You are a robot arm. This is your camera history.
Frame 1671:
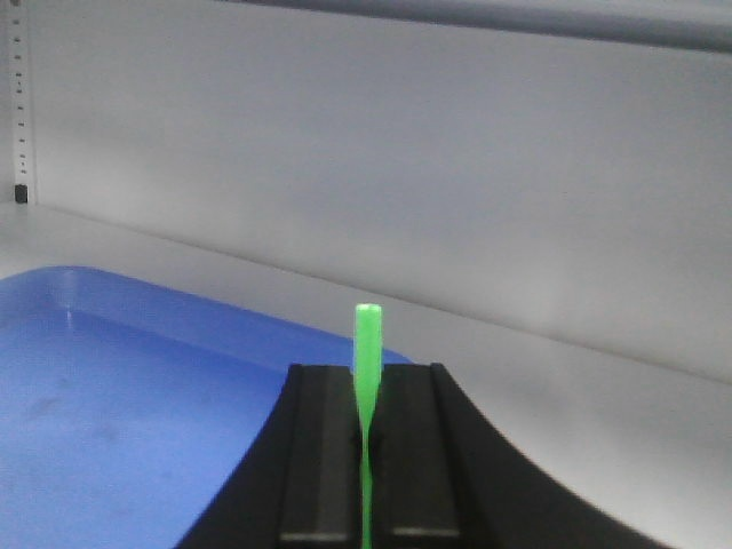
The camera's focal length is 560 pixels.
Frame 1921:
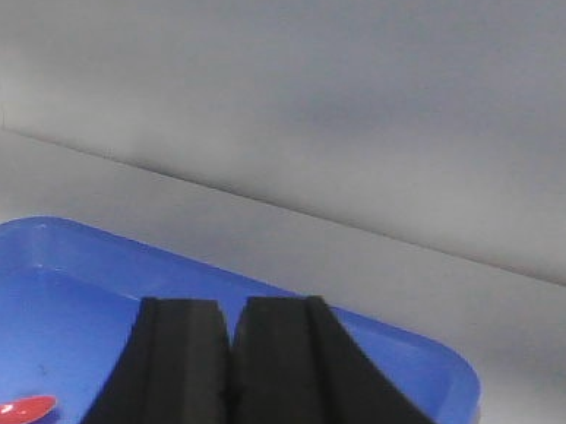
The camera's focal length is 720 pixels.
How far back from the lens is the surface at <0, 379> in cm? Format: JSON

{"estimate_cm": 39.4}

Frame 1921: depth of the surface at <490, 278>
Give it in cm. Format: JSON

{"estimate_cm": 56.0}

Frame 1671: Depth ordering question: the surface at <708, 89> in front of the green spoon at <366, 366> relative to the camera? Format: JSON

{"estimate": false}

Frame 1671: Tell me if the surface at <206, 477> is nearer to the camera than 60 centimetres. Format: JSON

{"estimate": true}

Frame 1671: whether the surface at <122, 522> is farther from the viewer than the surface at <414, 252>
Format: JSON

{"estimate": false}

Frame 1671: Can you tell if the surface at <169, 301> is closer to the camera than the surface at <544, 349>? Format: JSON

{"estimate": true}

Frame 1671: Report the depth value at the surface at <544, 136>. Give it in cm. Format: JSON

{"estimate_cm": 51.5}

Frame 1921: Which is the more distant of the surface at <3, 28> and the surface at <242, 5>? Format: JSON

{"estimate": "surface at <3, 28>"}

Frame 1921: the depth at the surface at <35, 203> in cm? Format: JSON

{"estimate_cm": 61.2}

